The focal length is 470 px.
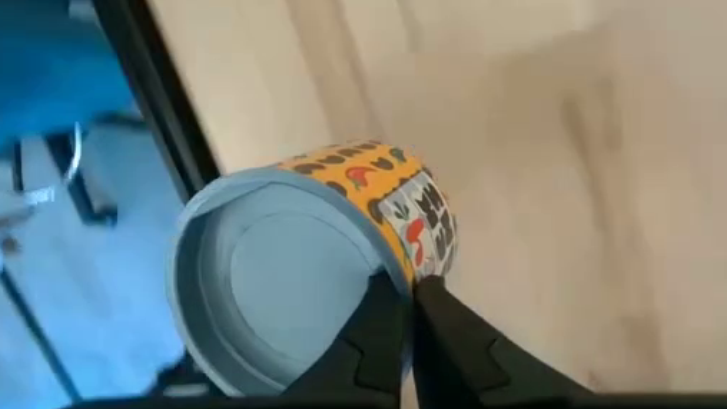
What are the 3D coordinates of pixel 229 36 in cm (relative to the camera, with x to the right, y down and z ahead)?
(-6.4, -8.1, 22.4)

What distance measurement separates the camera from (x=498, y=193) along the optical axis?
0.206 meters

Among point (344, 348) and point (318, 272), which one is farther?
point (318, 272)

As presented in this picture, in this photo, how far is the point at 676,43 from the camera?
16.6cm

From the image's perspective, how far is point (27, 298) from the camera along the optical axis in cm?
151.6

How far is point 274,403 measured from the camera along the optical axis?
3.4cm

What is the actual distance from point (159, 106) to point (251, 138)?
0.052m

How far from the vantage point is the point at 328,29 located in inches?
8.14

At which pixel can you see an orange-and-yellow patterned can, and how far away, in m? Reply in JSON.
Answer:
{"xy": [342, 233], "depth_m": 0.107}

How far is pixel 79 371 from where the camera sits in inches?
61.84

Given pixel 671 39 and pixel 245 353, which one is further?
pixel 671 39

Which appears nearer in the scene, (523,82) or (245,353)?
(245,353)

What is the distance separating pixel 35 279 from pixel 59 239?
22.8 cm

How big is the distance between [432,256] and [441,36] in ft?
0.381

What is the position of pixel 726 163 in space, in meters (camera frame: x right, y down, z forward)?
(0.138, -0.015, 0.173)

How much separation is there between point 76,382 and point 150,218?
826 millimetres

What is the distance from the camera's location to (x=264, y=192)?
0.111 m

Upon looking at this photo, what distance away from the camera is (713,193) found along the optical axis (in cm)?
17.8
